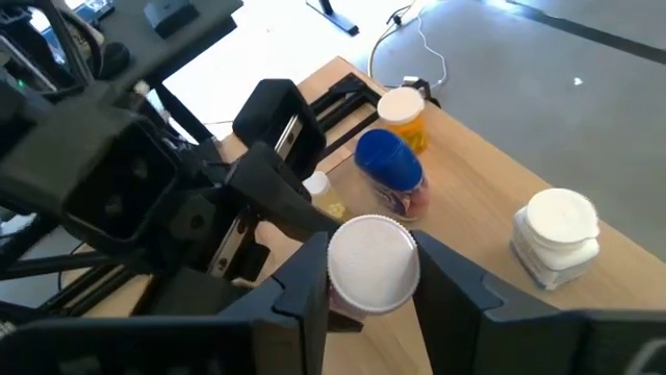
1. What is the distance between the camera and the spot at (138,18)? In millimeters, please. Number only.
948
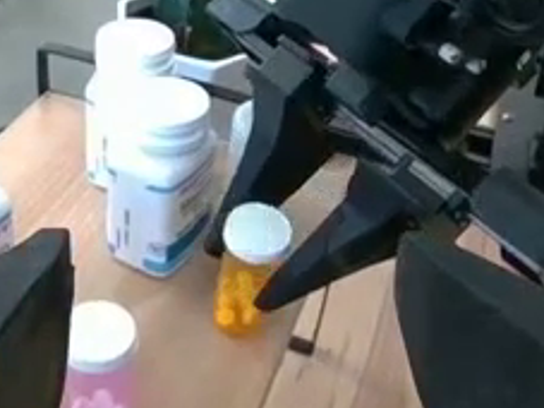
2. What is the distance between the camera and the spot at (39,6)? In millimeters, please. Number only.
2620
